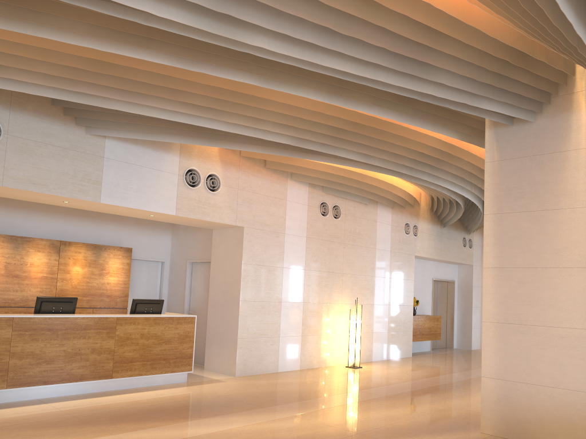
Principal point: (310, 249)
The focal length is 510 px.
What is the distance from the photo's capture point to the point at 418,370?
1058 centimetres

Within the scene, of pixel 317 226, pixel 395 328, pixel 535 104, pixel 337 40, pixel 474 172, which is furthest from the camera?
pixel 395 328

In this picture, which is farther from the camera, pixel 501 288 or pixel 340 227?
pixel 340 227

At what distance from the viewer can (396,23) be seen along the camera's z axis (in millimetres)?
4369

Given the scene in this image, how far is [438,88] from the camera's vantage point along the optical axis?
507 centimetres

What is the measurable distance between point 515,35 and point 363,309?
24.5 ft

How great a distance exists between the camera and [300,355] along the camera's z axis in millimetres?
9907

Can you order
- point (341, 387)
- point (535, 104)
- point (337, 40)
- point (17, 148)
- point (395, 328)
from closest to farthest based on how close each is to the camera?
1. point (337, 40)
2. point (535, 104)
3. point (17, 148)
4. point (341, 387)
5. point (395, 328)

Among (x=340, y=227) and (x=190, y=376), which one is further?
(x=340, y=227)

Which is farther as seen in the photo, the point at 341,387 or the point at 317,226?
the point at 317,226

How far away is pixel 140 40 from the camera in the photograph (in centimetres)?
449

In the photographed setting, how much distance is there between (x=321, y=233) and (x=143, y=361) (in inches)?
176

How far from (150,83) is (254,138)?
72.6 inches

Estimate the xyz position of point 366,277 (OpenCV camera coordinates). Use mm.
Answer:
(1276, 657, 11575)

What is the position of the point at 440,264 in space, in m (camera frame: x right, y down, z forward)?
(3.89, 0.47, 15.21)

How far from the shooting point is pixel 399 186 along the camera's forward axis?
11253 millimetres

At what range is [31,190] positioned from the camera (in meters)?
6.36

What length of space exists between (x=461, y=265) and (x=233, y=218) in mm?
9517

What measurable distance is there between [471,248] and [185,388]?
10.8 metres

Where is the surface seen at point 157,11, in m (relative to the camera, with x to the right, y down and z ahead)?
(-1.15, -1.77, 3.80)

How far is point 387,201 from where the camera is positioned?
12098 millimetres

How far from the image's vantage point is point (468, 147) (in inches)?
326

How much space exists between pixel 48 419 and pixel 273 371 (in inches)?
176
